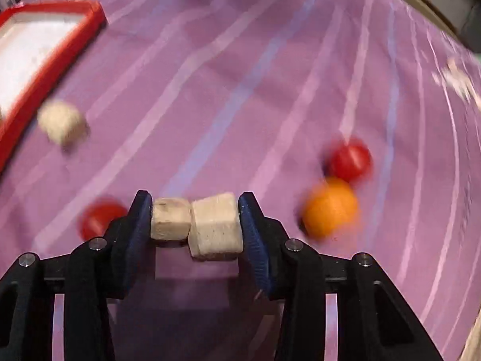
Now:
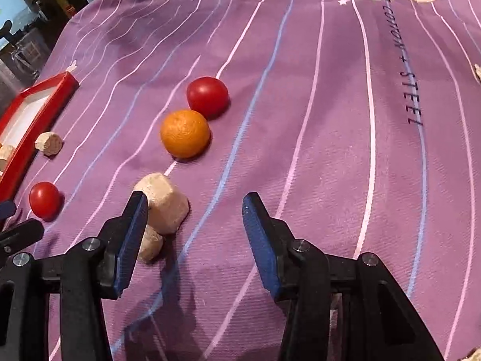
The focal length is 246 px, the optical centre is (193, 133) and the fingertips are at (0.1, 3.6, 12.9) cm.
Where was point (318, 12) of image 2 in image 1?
[415, 78]
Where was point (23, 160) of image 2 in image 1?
[14, 136]
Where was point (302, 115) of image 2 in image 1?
[409, 212]
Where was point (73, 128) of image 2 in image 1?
[109, 106]
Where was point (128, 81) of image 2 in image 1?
[209, 63]
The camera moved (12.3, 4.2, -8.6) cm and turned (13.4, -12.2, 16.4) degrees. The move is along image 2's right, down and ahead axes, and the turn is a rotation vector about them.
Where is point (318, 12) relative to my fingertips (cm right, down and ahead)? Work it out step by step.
In image 1: (415, 78)
Lens distortion: too large to triangulate
Depth ≈ 23.4 cm
Right of the camera ≈ 14.6 cm
Down from the camera ≈ -14.0 cm
From the fingertips = (right, down, depth) − fingertips = (14.6, -14.0, 23.4) − (0.1, 3.6, 12.9) = (14.5, -17.6, 10.5) cm
Between the fingers? no
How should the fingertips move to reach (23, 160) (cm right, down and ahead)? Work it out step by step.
In image 1: (14, 136)
Lens distortion: noticeable, but triangulation still works here
Without the rotation = (14, 136) rotated by (-13.4, 12.2, -16.4) degrees = (92, 231)
Disparity in y = 231 − 160 = 71 px
Pixels from centre = 231 − 133 = 98 px
Depth = (focal length × move down − pixels from centre × move ahead) / disparity = (246 × 4.2 − 98 × (-8.6)) / 71 = (1033.2 − (-842.8)) / 71 = 1876 / 71 = 26.4 cm
Right of the camera ≈ -22.4 cm
Down from the camera ≈ 3.6 cm
From the fingertips = (right, down, depth) − fingertips = (-22.4, 3.6, 26.4) − (0.1, 3.6, 12.9) = (-22.5, 0.0, 13.5) cm
Between the fingers? no
